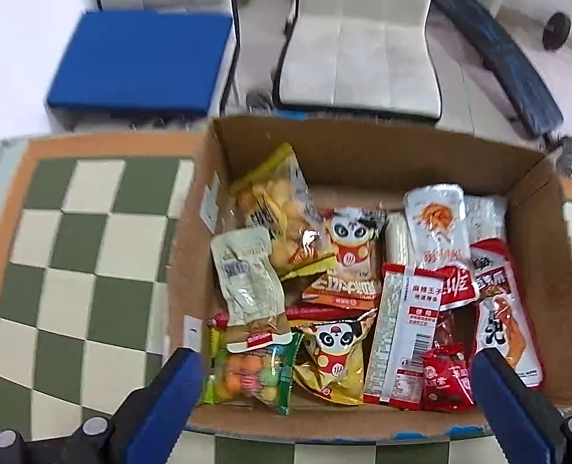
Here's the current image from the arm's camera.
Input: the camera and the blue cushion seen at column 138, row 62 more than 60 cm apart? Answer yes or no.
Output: yes
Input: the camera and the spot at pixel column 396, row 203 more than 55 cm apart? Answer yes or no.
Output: no
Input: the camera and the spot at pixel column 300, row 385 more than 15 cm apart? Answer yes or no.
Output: yes
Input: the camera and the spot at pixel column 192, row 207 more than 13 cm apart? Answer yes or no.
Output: yes
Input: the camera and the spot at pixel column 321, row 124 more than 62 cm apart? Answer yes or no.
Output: no
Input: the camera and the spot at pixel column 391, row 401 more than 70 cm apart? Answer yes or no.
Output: no
